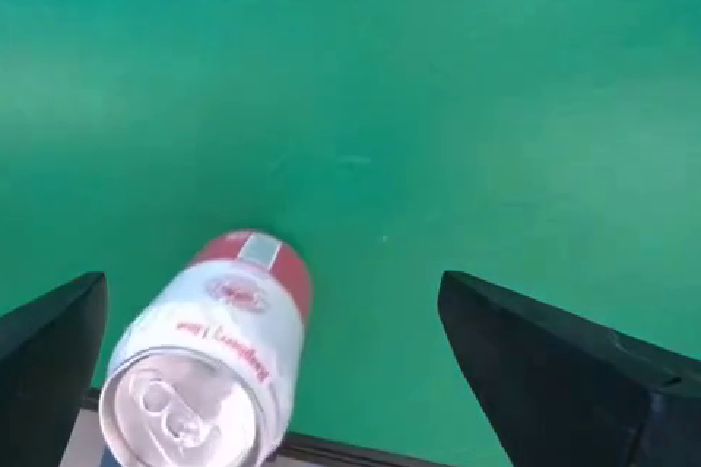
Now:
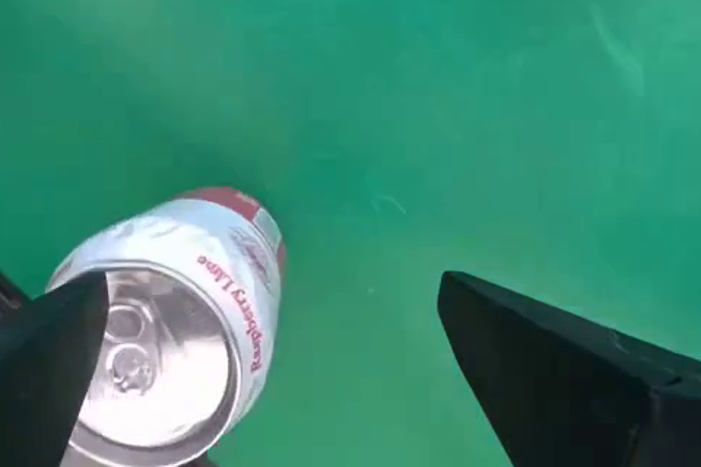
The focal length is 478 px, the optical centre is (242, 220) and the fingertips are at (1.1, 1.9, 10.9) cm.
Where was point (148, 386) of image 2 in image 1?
[197, 435]
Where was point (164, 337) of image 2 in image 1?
[187, 394]
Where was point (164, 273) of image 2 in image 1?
[158, 353]
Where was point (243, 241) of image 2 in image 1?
[220, 286]
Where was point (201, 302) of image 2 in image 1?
[193, 357]
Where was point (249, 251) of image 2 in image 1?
[226, 291]
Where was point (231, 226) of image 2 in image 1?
[209, 279]
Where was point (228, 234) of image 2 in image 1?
[204, 289]
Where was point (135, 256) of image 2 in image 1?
[136, 350]
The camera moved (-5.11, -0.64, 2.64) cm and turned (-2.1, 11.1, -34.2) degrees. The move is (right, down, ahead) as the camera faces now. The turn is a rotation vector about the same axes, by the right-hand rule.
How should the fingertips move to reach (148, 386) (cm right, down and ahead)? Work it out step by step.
In image 1: (197, 435)
Lens distortion: small
Corrected for the turn = (197, 435) rotated by (2.1, -11.1, 34.2) degrees = (-8, 335)
Disparity in x = -8 − 148 = -156 px
Pixels from centre = -8 − 242 = -250 px
Depth = (focal length × move right − pixels from centre × move ahead) / disparity = (478 × (-5.11) − (-250) × 2.64) / (-156) = (-2442.58 − (-660)) / (-156) = -1782.58 / (-156) = 11.4 cm
Right of the camera = (x − centre x) × depth / focal length = (148 − 242) × 11.4 / 478 = -2.2 cm
Down from the camera = (y − centre y) × depth / focal length = (386 − 220) × 11.4 / 478 = 4.0 cm
From the fingertips = (right, down, depth) − fingertips = (-2.2, 4.0, 11.4) − (1.1, 1.9, 10.9) = (-3.3, 2.1, 0.5) cm
Between the fingers? no
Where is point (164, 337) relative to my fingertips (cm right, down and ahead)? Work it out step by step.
In image 1: (187, 394)
Lens distortion: small
Corrected for the turn = (187, 394) rotated by (2.1, -11.1, 34.2) degrees = (7, 294)
Disparity in x = 7 − 164 = -157 px
Pixels from centre = 7 − 242 = -235 px
Depth = (focal length × move right − pixels from centre × move ahead) / disparity = (478 × (-5.11) − (-235) × 2.64) / (-157) = (-2442.58 − (-620.4)) / (-157) = -1822.18 / (-157) = 11.6 cm
Right of the camera = (x − centre x) × depth / focal length = (164 − 242) × 11.6 / 478 = -1.9 cm
Down from the camera = (y − centre y) × depth / focal length = (337 − 220) × 11.6 / 478 = 2.8 cm
From the fingertips = (right, down, depth) − fingertips = (-1.9, 2.8, 11.6) − (1.1, 1.9, 10.9) = (-3.0, 0.9, 0.7) cm
Between the fingers? maybe
